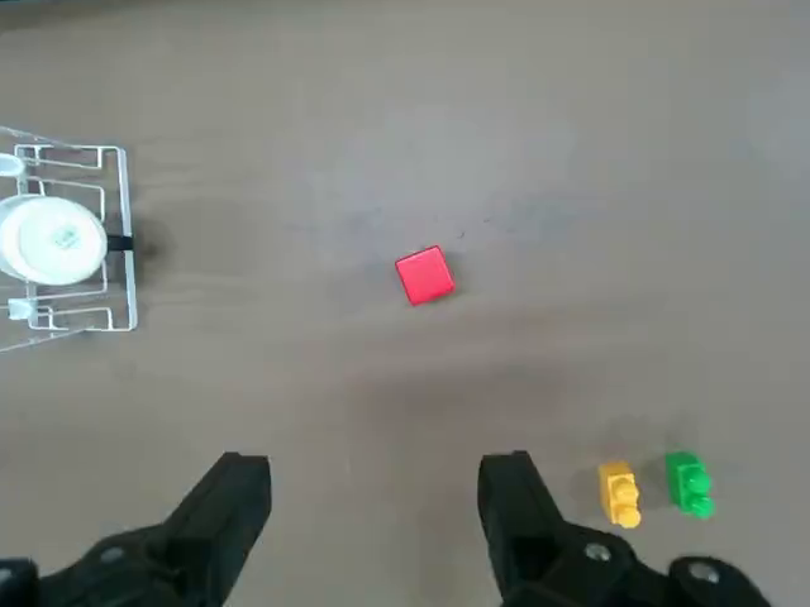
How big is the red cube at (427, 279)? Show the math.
Physical size: about 5.3 cm
Opposite edges: (416, 253), (435, 299)
Size in the image = sqrt((435 - 416)^2 + (299 - 253)^2) = 50 px
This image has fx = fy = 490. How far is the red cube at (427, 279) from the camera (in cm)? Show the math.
Depth = focal length * physical size / size in the image = 490 * 5.3 / 50 = 51.9 cm
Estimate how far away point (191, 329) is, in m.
0.626
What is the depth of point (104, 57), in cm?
58.8
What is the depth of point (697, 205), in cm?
58.5
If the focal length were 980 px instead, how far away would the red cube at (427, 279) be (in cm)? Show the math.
Depth = focal length * physical size / size in the image = 980 * 5.3 / 50 = 103.9 cm
